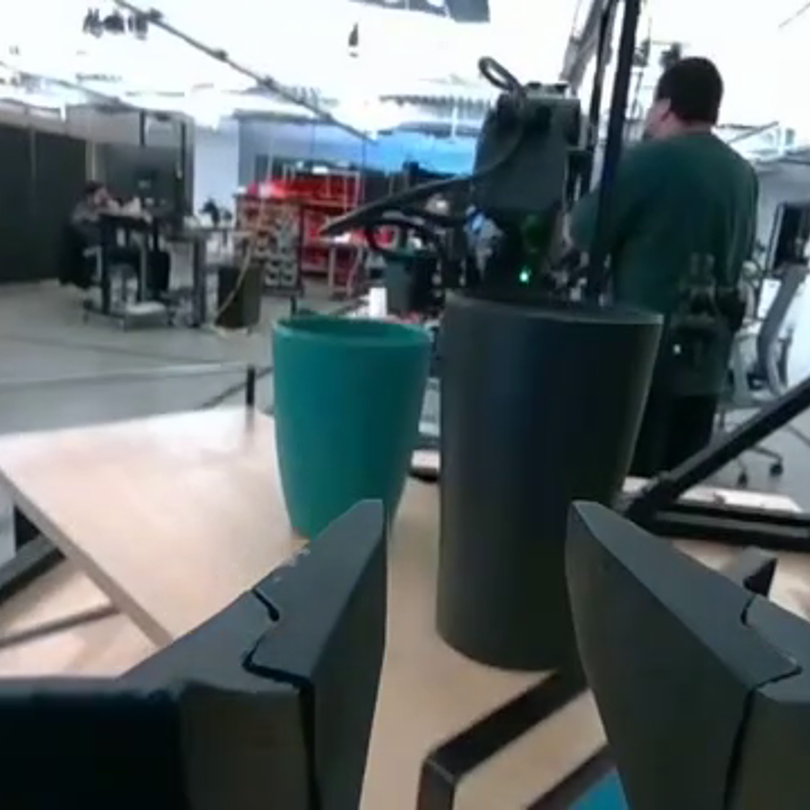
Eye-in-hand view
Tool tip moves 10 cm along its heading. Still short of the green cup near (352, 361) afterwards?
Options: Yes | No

Yes

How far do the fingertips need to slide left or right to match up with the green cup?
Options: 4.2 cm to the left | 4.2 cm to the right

4.2 cm to the left

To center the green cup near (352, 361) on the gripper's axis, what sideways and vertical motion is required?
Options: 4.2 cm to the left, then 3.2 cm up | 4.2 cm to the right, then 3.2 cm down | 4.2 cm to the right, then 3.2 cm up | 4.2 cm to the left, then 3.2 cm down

4.2 cm to the left, then 3.2 cm down

